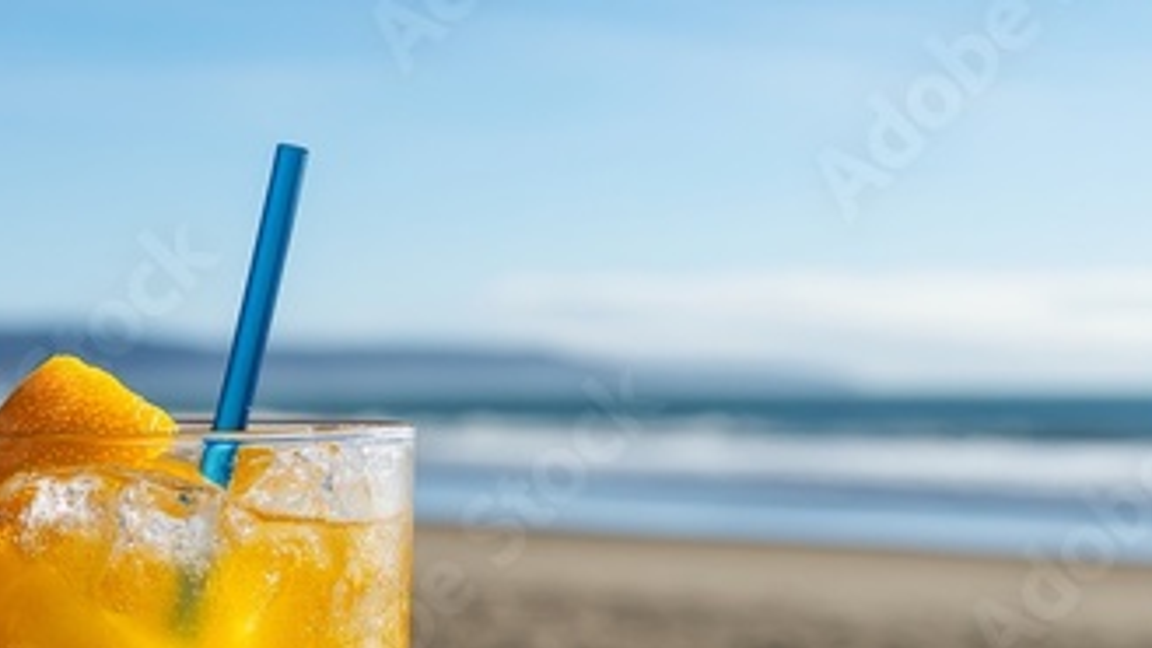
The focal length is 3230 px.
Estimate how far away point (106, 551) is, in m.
0.528
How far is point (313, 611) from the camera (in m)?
0.538
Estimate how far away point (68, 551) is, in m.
0.531
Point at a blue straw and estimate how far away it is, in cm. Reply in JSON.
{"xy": [187, 593], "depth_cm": 52.6}
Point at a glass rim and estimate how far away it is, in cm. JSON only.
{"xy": [180, 432], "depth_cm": 52.3}
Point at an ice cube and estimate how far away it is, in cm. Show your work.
Position in the image: (330, 481)
Endpoints: (243, 492), (404, 478)
Size in pixels = sqrt((404 - 243)^2 + (492 - 478)^2) = 162 px
True size: about 2.7 cm
Distance = focal length * true size / size in pixels = 3230 * 2.7 / 162 = 53.8 cm
